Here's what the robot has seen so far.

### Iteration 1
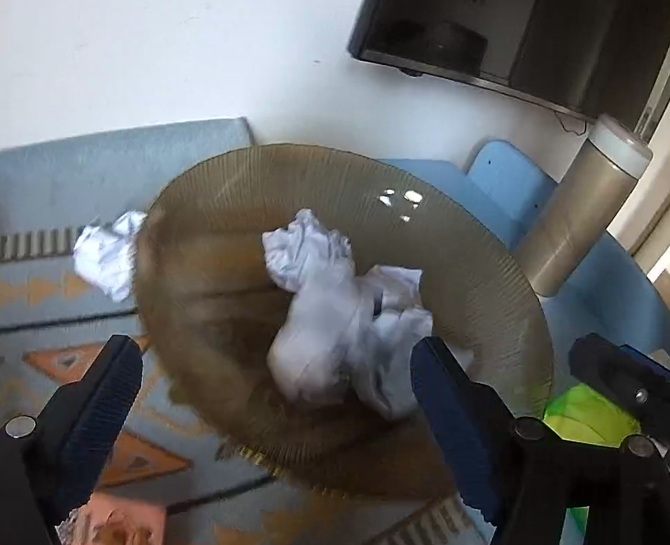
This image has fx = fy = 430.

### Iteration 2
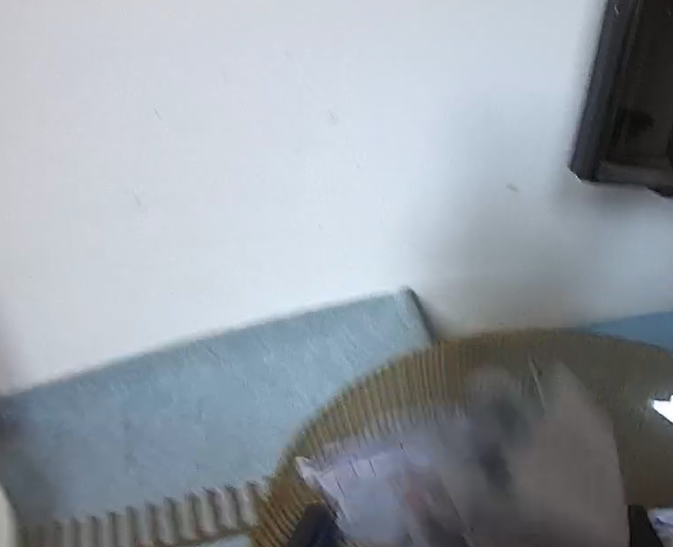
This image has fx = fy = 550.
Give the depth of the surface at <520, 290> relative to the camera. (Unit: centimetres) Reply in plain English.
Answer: Looks like 35.9 centimeters.
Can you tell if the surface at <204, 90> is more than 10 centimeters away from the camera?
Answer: Yep.
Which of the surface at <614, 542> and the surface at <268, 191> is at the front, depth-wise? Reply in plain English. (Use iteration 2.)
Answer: Looks like the surface at <614, 542>.
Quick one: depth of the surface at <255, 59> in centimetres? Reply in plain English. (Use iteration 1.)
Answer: Roughly 33.4 centimeters from the viewpoint.
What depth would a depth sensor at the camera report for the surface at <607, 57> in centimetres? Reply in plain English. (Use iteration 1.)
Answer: 42.7 centimeters, roughly.
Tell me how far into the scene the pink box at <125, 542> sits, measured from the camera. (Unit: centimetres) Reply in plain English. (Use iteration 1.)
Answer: Its depth is about 14.2 centimeters.
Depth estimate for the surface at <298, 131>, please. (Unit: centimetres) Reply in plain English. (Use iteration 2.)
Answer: The surface at <298, 131> sits about 27.1 centimeters away.
